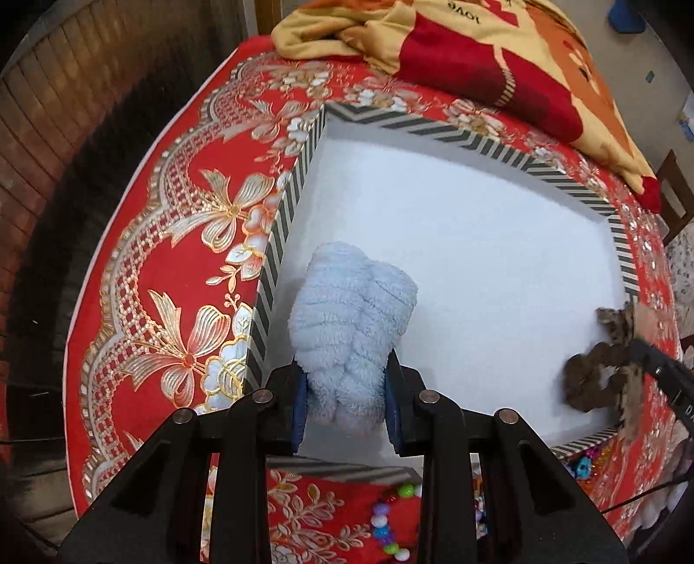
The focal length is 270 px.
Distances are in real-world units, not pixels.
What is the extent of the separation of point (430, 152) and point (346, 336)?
172mm

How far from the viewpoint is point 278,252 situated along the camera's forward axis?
0.13 metres

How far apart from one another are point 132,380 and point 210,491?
88 mm

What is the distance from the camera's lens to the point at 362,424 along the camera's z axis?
96mm

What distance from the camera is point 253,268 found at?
6.27 inches

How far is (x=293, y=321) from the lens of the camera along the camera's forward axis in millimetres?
106

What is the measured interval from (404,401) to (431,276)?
0.333 ft

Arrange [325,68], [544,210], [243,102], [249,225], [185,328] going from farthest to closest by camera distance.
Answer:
[325,68] → [243,102] → [544,210] → [249,225] → [185,328]

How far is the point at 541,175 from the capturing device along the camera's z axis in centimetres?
18.1

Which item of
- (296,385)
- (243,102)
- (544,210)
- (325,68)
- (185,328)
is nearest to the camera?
(296,385)

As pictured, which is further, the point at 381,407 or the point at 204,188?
the point at 204,188

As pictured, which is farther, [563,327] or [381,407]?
[563,327]

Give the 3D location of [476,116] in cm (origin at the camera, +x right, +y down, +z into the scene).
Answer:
(15.1, -19.0, 23.3)

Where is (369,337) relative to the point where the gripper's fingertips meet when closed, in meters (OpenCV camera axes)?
(0.010, -0.014, -0.027)

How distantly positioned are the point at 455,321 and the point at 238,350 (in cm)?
13.1

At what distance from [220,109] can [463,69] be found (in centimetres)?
27.2

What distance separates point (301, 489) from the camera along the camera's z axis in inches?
4.69

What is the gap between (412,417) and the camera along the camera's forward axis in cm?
7.1

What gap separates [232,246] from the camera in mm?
163

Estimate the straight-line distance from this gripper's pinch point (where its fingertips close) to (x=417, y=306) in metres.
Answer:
0.06

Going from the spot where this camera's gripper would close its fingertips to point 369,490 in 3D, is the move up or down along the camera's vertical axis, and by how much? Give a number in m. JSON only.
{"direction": "down", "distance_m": 0.085}

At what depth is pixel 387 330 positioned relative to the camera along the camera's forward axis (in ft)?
0.35

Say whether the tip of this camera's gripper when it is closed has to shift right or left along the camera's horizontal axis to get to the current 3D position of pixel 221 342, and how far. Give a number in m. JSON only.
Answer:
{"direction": "left", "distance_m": 0.072}

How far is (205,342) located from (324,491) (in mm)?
113

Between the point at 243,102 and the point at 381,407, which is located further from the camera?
the point at 243,102

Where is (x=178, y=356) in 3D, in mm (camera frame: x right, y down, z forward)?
(-102, 44, 138)

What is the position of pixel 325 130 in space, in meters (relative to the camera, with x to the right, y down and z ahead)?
(-0.014, -0.117, 0.178)
